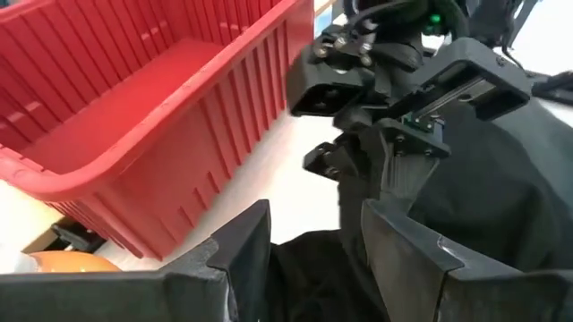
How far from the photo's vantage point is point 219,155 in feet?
1.44

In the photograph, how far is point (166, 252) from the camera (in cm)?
38.8

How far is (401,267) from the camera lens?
7.6 cm

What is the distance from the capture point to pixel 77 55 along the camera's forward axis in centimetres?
55.5

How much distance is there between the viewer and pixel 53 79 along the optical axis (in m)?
0.53

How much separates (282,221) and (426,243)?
406 mm

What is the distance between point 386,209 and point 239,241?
0.05m

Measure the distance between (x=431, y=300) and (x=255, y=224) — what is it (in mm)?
47

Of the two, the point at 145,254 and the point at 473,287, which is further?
the point at 145,254

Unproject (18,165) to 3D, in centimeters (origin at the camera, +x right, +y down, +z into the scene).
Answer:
(-24.0, 0.1, 25.4)

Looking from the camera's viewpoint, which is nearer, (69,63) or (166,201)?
(166,201)

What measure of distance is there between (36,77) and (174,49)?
1.016 feet

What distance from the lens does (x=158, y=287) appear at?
35 millimetres

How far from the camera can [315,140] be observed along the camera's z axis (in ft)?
1.90

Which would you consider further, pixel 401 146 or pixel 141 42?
pixel 141 42

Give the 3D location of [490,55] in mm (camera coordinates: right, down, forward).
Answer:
(110, -59, 156)

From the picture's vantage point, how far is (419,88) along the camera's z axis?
0.18 meters
